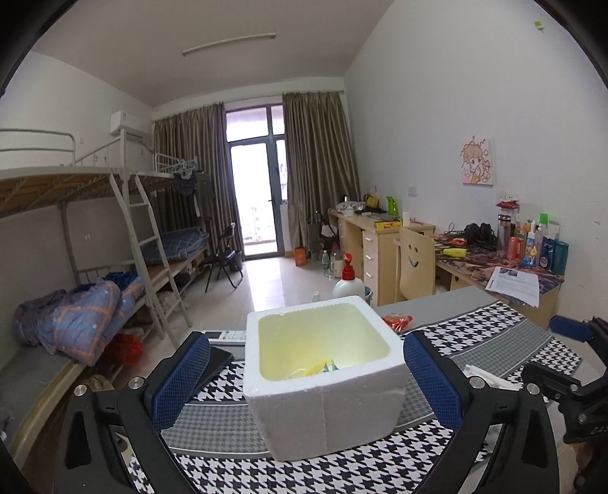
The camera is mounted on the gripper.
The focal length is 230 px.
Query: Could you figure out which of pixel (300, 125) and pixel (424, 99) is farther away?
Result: Pixel (300, 125).
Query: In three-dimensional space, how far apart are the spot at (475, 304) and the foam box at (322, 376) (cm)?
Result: ~59 cm
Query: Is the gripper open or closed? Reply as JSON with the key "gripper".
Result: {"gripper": "open"}
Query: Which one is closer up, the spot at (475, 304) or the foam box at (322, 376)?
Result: The foam box sits closer.
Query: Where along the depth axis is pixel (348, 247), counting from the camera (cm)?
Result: Roughly 261 cm.
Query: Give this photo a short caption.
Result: Gripper facing a white box in a dorm room
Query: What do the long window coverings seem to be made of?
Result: They seem to be made of fabric.
